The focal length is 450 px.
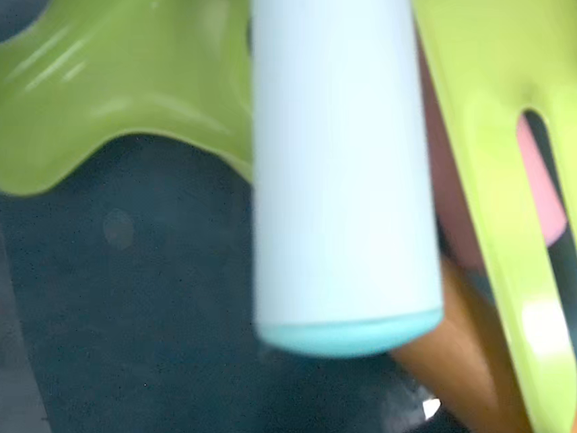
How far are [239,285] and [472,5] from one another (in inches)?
2.82

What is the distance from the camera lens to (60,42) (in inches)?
3.96

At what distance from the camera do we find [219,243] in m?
0.106

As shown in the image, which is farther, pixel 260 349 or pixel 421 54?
pixel 260 349

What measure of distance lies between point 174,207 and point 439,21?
0.216ft

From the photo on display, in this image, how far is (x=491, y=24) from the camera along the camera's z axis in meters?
0.072

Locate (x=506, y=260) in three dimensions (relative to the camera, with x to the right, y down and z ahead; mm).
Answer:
(36, 7, 69)

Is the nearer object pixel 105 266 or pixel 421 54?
pixel 421 54

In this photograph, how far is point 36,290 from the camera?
0.347ft

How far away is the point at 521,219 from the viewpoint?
0.070m

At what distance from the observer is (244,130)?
9.7 cm

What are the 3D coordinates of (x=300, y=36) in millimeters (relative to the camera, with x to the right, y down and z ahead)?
(2, -23, 62)

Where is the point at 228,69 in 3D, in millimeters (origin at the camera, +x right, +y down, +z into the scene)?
(-11, -28, 98)

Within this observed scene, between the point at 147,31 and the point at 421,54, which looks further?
the point at 147,31

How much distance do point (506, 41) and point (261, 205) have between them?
0.050 m

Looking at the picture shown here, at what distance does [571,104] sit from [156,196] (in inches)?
3.43

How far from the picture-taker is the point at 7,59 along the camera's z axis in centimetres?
9.9

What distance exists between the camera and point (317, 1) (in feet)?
0.204

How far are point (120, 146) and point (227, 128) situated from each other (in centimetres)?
2.3

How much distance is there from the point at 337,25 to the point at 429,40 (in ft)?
0.059

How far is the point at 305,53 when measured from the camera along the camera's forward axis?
0.202 feet
